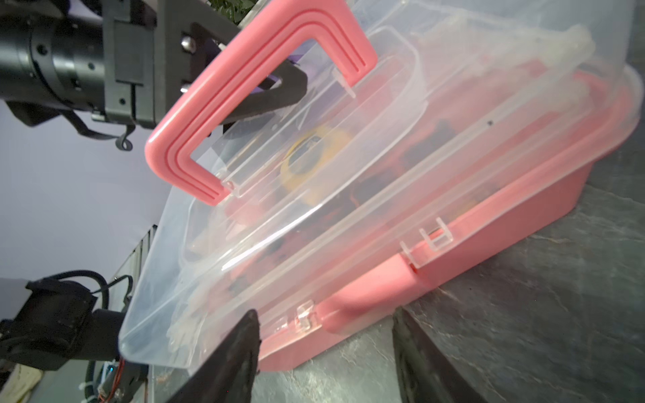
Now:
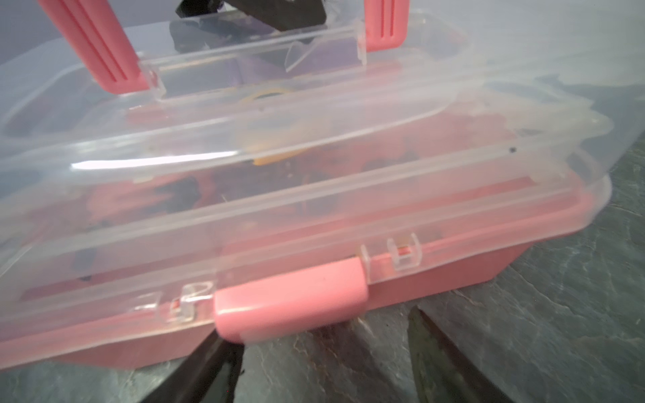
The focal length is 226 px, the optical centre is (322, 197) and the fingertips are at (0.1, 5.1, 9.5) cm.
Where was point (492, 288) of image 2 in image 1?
[576, 220]
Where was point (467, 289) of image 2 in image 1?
[545, 230]
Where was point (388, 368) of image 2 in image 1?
[482, 326]
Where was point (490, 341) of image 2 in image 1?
[587, 274]
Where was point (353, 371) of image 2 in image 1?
[451, 335]
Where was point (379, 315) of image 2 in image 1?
[460, 282]
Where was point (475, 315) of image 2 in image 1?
[562, 253]
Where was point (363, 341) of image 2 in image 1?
[452, 308]
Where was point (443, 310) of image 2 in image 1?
[525, 258]
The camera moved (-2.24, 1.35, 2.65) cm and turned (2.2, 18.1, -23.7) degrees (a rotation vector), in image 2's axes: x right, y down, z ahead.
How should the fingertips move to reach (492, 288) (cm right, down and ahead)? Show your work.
Same point in image 1: (576, 220)
Lens distortion: small
Corrected for the turn = (576, 220) rotated by (-2.2, -18.1, 23.7) degrees = (433, 289)
Parallax in x = 433 - 492 = -59 px
Pixels from centre = 433 - 322 = 111 px
Depth = (focal length * move right - pixels from centre * move ahead) / parallax = (226 * (-2.24) - 111 * 2.65) / (-59) = (-506.24 - 294.15) / (-59) = -800.39 / (-59) = 13.6 cm
Right of the camera ≈ 10.2 cm
Down from the camera ≈ 5.2 cm
Offset = (right, down, depth) - fingertips = (10.2, 5.2, 13.6) - (0.1, 5.1, 9.5) = (10.1, 0.1, 4.1) cm
Is that point where the fingertips would close? no
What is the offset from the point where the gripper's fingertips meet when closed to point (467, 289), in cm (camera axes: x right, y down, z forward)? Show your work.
Same point in image 1: (545, 230)
Lens distortion: small
Corrected for the turn = (545, 230) rotated by (-2.2, -18.1, 23.7) degrees = (412, 290)
Parallax in x = 412 - 467 = -55 px
Pixels from centre = 412 - 322 = 90 px
Depth = (focal length * move right - pixels from centre * move ahead) / parallax = (226 * (-2.24) - 90 * 2.65) / (-55) = (-506.24 - 238.5) / (-55) = -744.74 / (-55) = 13.5 cm
Right of the camera ≈ 8.6 cm
Down from the camera ≈ 5.2 cm
Offset = (right, down, depth) - fingertips = (8.6, 5.2, 13.5) - (0.1, 5.1, 9.5) = (8.5, 0.1, 4.0) cm
Is that point where the fingertips would close? no
